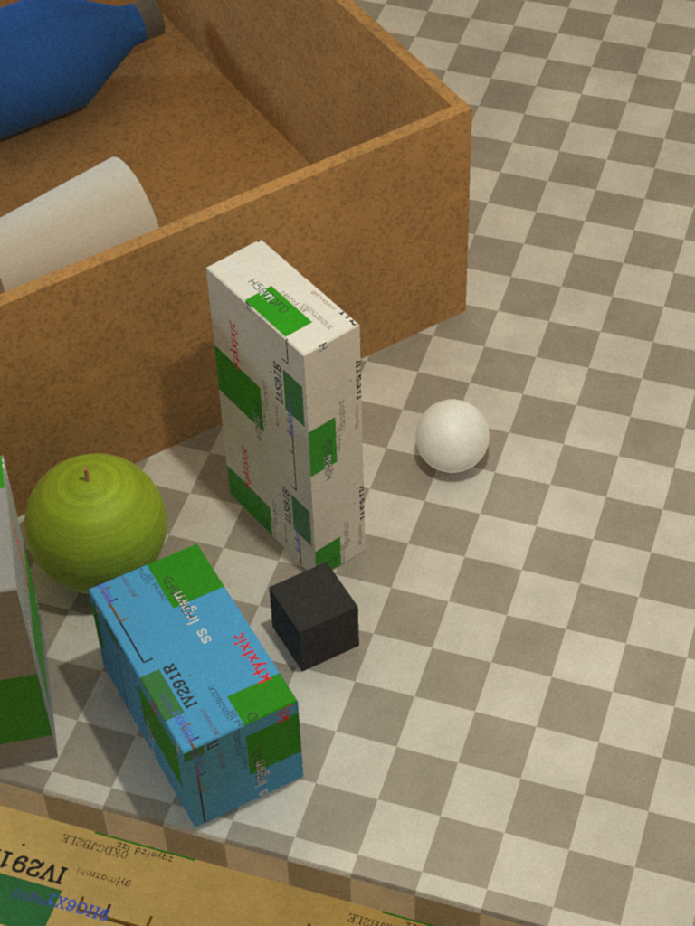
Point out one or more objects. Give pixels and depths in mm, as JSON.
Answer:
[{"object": "ball", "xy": [452, 436], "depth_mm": 1158}, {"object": "box", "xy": [290, 404], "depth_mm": 1040}]

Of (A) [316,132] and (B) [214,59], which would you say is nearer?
(A) [316,132]

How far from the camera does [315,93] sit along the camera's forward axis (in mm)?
1331

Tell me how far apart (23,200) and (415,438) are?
0.379 meters

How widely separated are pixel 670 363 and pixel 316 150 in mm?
308

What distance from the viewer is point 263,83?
1403 millimetres

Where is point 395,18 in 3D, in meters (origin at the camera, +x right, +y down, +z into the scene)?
(0.038, -0.354, 1.514)

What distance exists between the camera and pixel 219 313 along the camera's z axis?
1058 millimetres

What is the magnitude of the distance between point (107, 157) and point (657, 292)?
1.366ft

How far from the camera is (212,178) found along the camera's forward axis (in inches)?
54.42

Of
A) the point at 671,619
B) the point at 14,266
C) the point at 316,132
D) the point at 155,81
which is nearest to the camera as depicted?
the point at 671,619

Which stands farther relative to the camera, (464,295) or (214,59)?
(214,59)

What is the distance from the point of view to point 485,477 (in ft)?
3.897

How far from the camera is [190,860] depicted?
2.079 meters

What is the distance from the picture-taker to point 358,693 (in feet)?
3.547

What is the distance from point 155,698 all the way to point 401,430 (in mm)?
297

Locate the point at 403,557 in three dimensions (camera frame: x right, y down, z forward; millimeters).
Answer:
(34, 57, 1146)

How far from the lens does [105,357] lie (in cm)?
112.6
